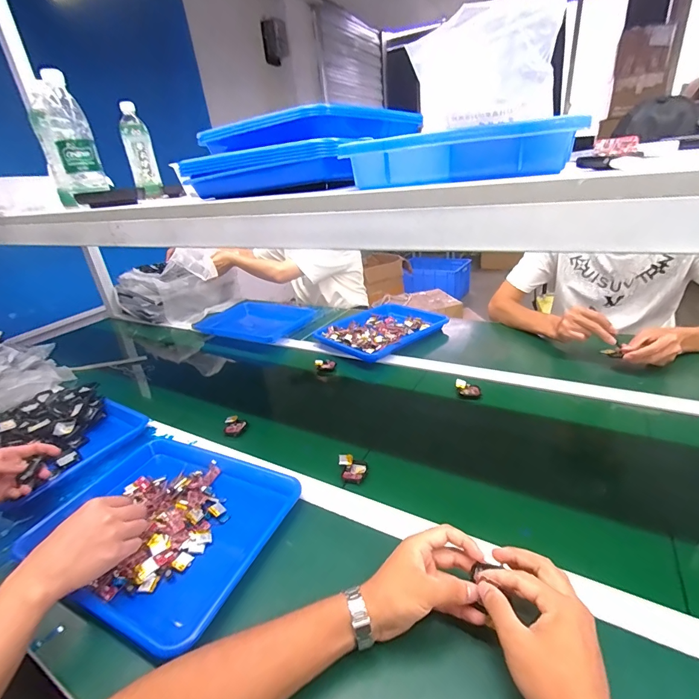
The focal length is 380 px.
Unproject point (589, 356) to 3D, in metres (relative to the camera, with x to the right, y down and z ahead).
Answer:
(0.558, 0.016, 0.881)

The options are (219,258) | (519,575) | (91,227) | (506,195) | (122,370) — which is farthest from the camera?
(219,258)

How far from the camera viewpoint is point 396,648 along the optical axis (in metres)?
0.375

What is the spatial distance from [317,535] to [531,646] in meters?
0.274

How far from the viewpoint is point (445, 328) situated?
1.069 metres

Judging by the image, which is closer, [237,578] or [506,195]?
[506,195]

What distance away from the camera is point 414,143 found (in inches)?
13.42

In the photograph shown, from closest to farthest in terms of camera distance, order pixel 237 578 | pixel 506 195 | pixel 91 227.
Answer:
pixel 506 195
pixel 237 578
pixel 91 227

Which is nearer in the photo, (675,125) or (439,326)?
(675,125)

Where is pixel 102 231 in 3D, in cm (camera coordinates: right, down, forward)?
(-38.0, -18.2, 57.8)

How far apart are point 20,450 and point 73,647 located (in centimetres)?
30.3

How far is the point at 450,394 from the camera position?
0.791 metres

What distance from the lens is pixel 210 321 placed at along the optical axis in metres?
1.228

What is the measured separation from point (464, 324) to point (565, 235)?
78.5 centimetres

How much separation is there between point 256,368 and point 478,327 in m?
0.952

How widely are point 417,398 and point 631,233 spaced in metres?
0.575

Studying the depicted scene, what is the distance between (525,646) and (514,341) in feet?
2.602

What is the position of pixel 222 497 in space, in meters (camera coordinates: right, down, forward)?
(-0.191, 0.224, 0.571)

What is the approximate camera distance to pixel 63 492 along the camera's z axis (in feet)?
2.016

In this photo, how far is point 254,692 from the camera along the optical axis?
31.9 centimetres

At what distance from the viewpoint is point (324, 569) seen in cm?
46.5

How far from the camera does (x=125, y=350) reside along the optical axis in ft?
4.672

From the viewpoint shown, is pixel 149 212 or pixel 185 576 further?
pixel 149 212
